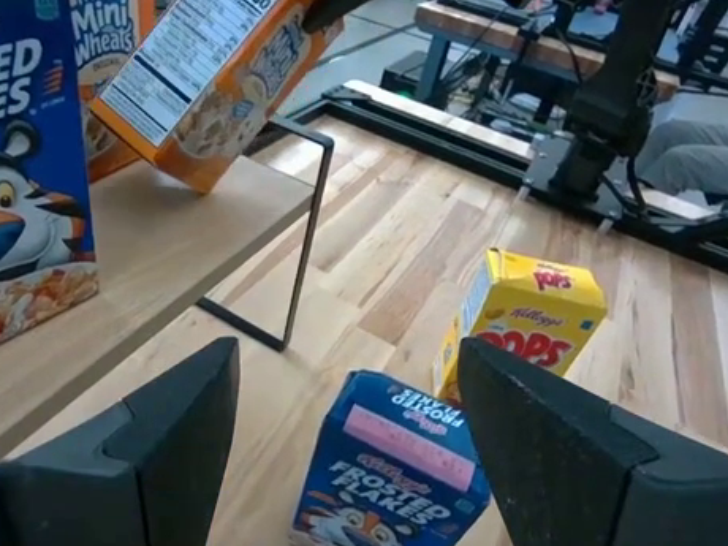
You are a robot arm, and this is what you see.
what vertical direction in the picture gets the gripper away from the blue cereal box at (394, 492), down or up?
Answer:
Up
Horizontally in the image, is the blue cereal box at (394, 492) on the left or the right of the orange box at (227, 54)?
Answer:
Right
camera frame: the location of the yellow cereal box at (532, 309) relative to the blue cereal box at (394, 492), as left/right, up/down, forward/back distances? Use metres.
Answer:
Right: 0.103 meters, up: 0.073 meters and forward: 0.099 meters
To reach the orange box at (227, 54) in this image, which way should the blue cereal box at (394, 492) go vertically?
Answer:
Up
